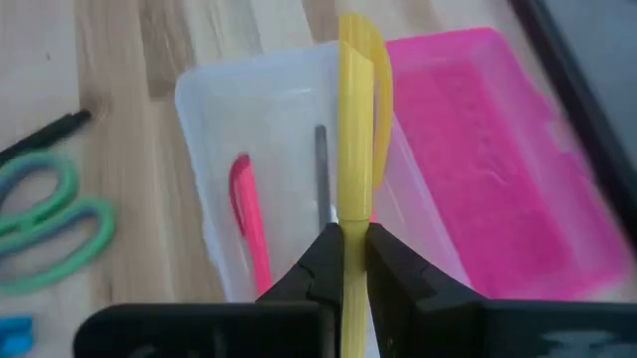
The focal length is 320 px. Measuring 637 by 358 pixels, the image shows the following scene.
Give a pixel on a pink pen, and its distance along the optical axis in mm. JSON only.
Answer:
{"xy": [249, 219], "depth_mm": 203}

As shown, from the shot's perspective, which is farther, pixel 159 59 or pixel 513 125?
pixel 513 125

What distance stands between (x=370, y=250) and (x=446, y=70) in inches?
9.90

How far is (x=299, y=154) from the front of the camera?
23.2 cm

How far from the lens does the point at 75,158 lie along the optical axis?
0.664 feet

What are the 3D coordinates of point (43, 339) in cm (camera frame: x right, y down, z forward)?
(-14.8, 8.4, 17.2)

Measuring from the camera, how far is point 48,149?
200 mm

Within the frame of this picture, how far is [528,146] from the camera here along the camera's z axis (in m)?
0.269

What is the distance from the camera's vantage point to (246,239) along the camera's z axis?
207 mm

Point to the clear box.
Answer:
[204, 109]

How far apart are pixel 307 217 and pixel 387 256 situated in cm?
14.2

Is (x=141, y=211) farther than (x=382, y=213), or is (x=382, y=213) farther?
(x=382, y=213)

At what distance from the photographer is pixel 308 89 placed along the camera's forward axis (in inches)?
9.81

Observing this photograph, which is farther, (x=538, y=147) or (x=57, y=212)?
(x=538, y=147)

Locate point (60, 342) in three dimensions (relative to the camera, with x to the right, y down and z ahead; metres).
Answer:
(-0.140, 0.087, 0.173)

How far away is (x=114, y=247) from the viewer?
192mm

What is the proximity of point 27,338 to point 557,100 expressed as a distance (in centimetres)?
43.3

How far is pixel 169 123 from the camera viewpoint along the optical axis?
222mm

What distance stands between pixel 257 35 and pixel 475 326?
0.882ft
